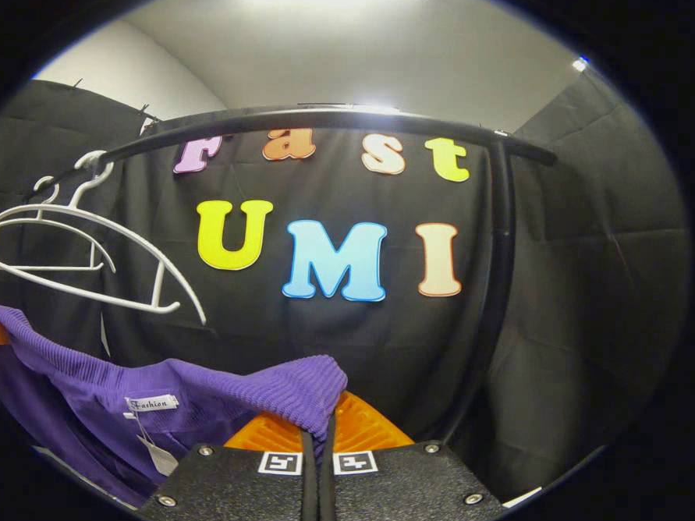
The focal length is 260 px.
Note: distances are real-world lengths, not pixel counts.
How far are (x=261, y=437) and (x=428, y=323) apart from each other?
0.942 metres

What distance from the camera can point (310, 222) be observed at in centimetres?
93.0

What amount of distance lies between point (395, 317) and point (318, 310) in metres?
0.291

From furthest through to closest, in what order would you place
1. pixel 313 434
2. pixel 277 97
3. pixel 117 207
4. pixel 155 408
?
1. pixel 277 97
2. pixel 117 207
3. pixel 155 408
4. pixel 313 434

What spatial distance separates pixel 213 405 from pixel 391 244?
0.878 meters

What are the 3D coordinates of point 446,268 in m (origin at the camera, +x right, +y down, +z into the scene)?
(0.401, 0.034, 0.946)

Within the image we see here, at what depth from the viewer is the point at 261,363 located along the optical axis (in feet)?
2.687

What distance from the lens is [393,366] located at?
2.908 feet

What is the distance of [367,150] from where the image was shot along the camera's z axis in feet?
3.228

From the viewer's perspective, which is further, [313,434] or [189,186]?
[189,186]

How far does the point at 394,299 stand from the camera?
0.917 m

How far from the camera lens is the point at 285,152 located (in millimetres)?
970

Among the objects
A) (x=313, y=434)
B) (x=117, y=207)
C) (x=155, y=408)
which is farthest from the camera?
(x=117, y=207)

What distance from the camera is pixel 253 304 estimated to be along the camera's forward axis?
86.8 cm

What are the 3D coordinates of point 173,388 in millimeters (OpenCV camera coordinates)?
(-118, 102, 119)

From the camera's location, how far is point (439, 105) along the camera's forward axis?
2239 millimetres

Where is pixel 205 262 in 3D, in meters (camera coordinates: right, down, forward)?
(-0.572, 0.005, 0.887)

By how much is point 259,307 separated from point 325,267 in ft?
0.992

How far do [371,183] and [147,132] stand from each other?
134.9 cm

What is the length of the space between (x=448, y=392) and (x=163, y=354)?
125.8 cm

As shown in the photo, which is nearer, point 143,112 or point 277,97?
point 143,112

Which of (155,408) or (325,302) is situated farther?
(325,302)

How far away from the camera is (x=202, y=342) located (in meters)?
0.799
